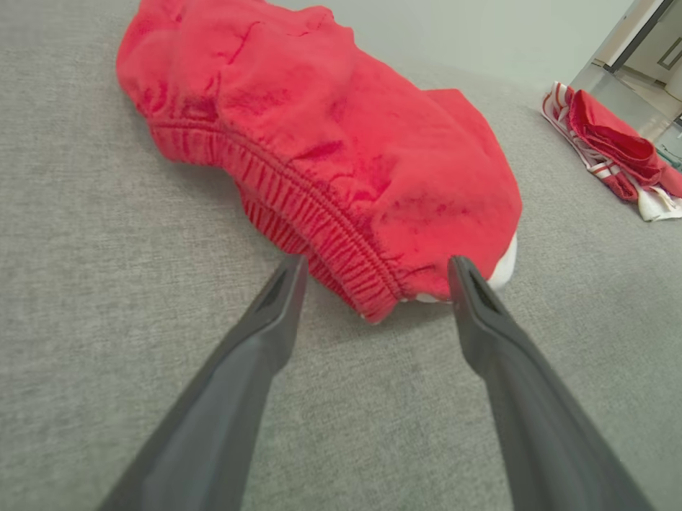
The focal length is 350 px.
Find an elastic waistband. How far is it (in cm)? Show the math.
Location: (308, 209)
Edges: (179, 121), (399, 300)
Size in pixels = √((399 − 179)² + (300 − 121)²) = 284 px
Actual size ≈ 10.4 cm
Distance = focal length × actual size / size in pixels = 350 × 10.4 / 284 = 12.8 cm
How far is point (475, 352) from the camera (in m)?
0.084
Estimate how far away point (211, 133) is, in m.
0.127
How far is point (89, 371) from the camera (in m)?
0.102
